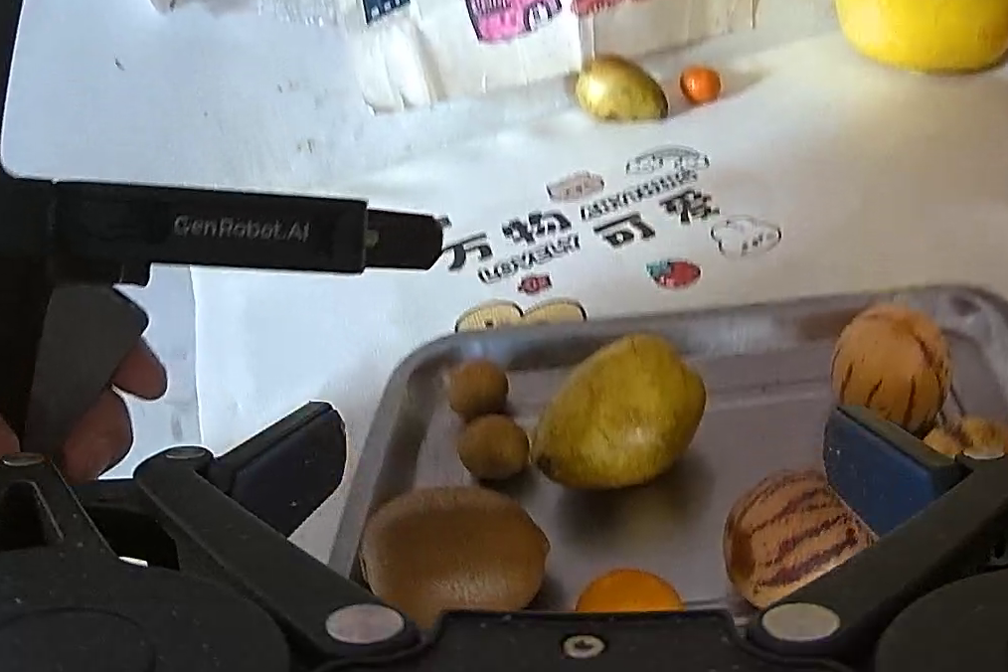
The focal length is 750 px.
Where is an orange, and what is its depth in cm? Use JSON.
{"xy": [629, 591], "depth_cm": 21.3}
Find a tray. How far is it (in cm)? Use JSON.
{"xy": [417, 371], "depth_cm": 35.2}
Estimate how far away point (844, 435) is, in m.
0.119
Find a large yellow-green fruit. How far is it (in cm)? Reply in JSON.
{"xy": [620, 425], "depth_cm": 26.4}
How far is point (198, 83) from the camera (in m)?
0.493
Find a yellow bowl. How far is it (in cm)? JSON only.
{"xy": [924, 23], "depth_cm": 54.3}
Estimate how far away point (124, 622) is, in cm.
4.8
